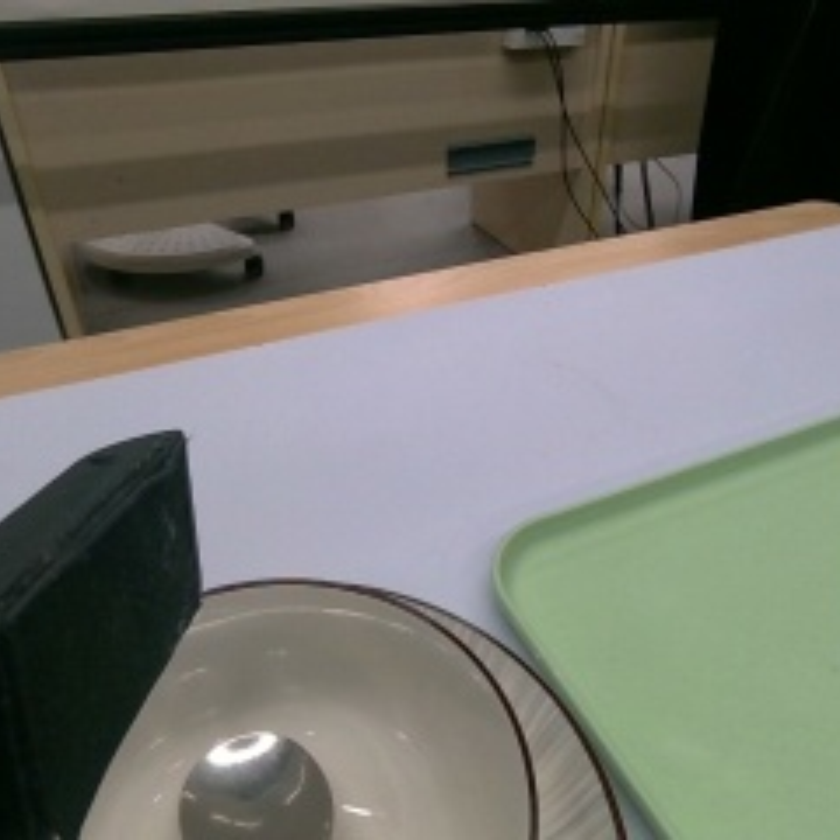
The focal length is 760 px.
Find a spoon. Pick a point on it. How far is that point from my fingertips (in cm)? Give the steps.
Where the fingertips would meet: at (510, 470), depth ≈ 11.4 cm
Spoon: at (257, 792), depth ≈ 18.9 cm
Forward = object depth - fingertip depth = 18.9 - 11.4 = 7.5 cm
Right of the fingertips ≈ -5.7 cm
Down from the fingertips ≈ 8.6 cm
Total distance = sqrt(forward^2 + right^2 + down^2) = sqrt(7.5^2 + (-5.7)^2 + 8.6^2) = 12.8 cm
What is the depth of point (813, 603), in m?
0.287
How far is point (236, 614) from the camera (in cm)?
19.5
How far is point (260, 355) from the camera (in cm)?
43.8
